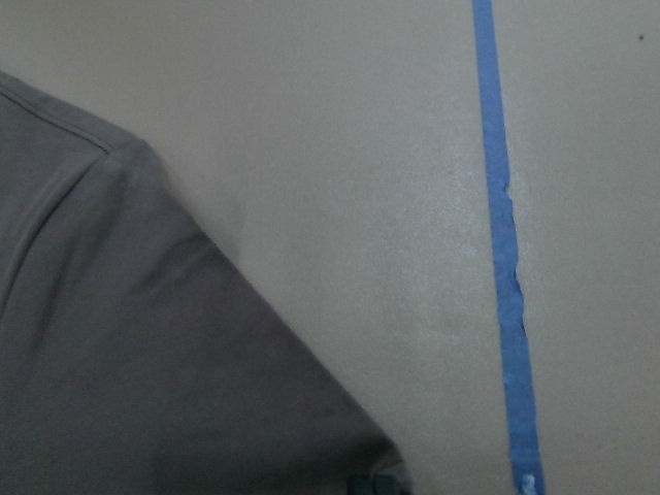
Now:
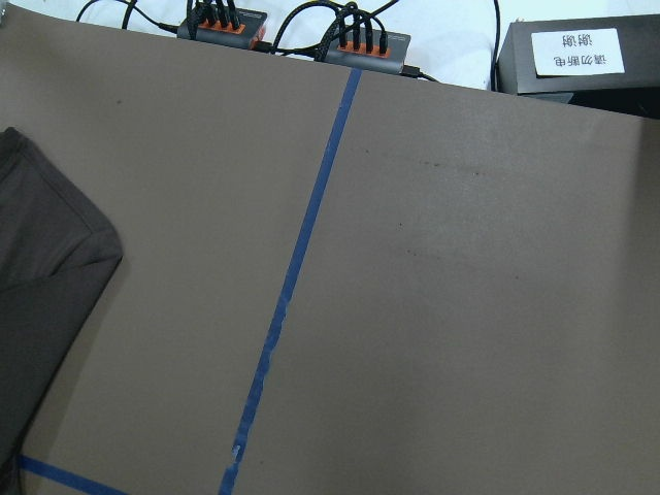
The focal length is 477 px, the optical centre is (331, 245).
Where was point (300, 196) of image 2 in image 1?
[454, 41]
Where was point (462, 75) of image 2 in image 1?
out of view
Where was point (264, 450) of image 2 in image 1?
[582, 471]
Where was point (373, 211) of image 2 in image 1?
[583, 37]
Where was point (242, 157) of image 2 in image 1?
[340, 15]
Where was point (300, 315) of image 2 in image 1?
[536, 200]
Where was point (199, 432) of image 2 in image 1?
[419, 470]
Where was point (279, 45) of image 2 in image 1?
out of view
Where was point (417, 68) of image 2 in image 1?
out of view
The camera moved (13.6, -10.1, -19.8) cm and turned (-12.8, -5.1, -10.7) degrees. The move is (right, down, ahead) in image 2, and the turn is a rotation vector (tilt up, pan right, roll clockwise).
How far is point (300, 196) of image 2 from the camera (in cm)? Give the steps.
In image 1: (454, 41)
Lens distortion: small
With the camera's turn undone = (454, 41) rotated by (12.8, 5.1, 10.7) degrees = (573, -73)
Shift in x = 573 - 300 = 273 px
Pixels from centre = 573 - 331 = 242 px
Depth = (focal length × move right - pixels from centre × move ahead) / shift = (477 × 13.6 - 242 × (-19.8)) / 273 = (6487.2 - (-4791.6)) / 273 = 11278.8 / 273 = 41.3 cm
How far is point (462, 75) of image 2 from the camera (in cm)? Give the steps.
In image 1: out of view, so can't triangulate
Depth by eye ≈ 53.5 cm
